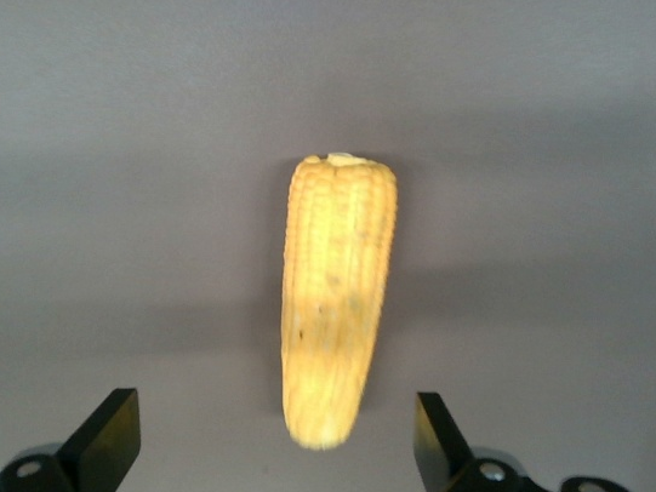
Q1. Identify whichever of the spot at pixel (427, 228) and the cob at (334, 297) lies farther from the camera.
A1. The spot at pixel (427, 228).

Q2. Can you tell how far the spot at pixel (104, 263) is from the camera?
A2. 262 millimeters.

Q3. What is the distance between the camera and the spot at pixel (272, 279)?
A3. 263 millimeters.

